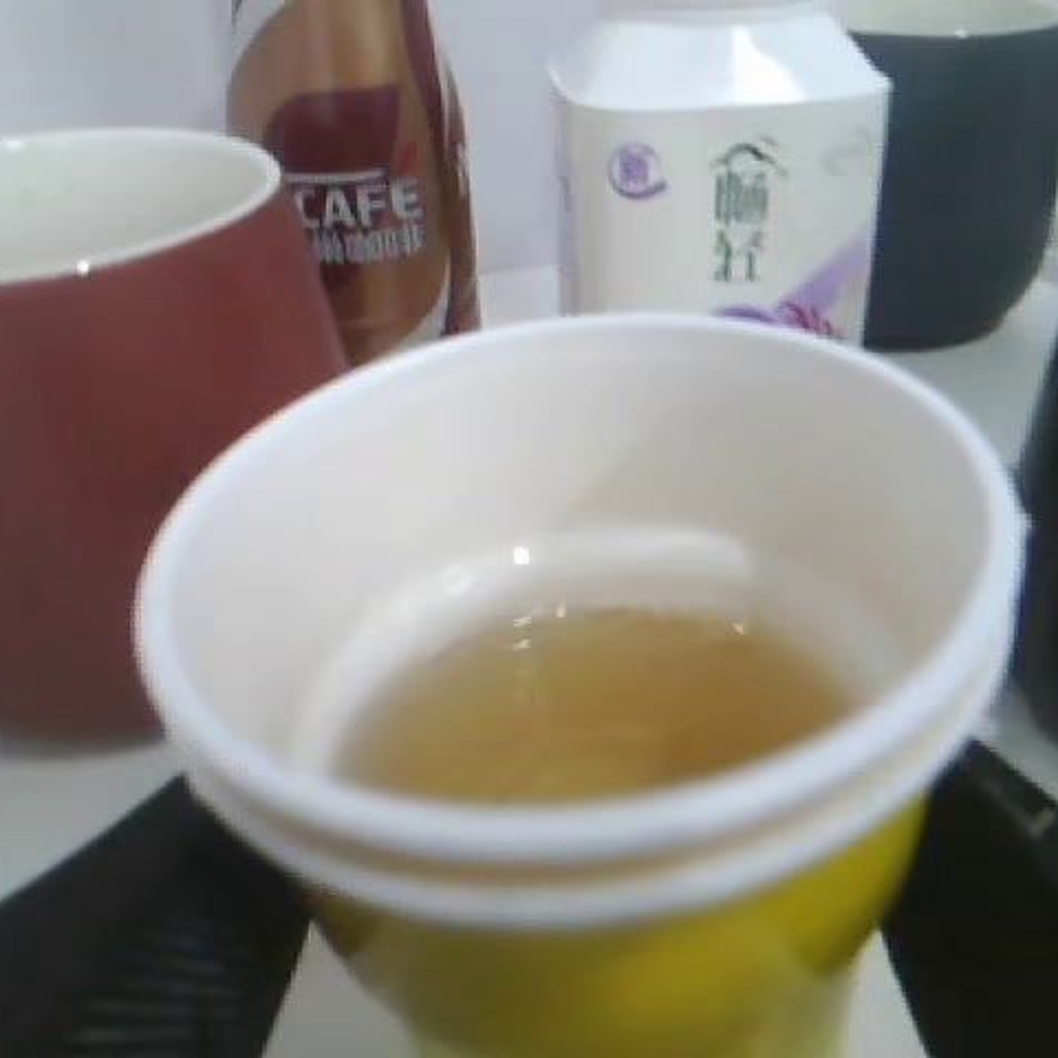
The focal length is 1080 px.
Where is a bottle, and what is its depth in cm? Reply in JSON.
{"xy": [721, 122], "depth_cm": 17.7}
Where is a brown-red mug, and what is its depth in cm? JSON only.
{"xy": [93, 303], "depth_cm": 14.3}
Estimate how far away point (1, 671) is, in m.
0.17
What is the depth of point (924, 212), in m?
0.28
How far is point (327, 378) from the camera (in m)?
0.18
